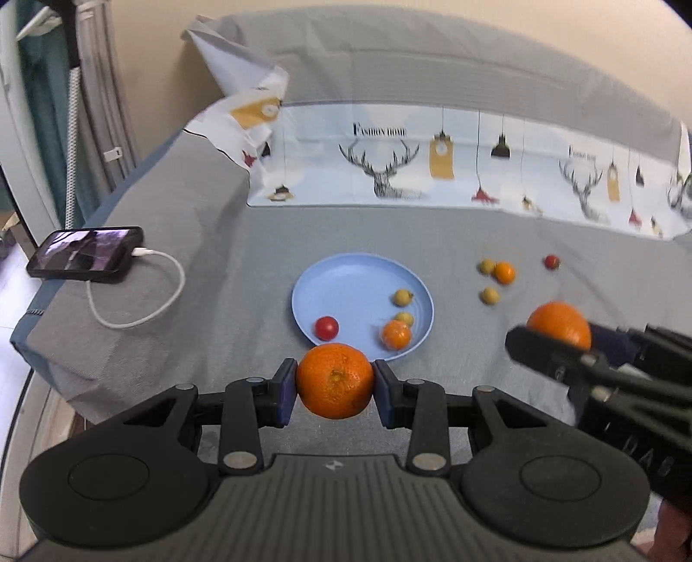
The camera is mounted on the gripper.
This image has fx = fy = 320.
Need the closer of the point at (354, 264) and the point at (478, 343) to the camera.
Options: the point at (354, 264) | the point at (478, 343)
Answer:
the point at (478, 343)
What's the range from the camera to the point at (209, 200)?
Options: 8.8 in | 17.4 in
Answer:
17.4 in
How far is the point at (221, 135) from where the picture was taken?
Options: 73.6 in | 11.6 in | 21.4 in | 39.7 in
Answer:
21.4 in
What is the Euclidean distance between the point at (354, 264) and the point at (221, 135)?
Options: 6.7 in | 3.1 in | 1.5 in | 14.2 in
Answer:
14.2 in
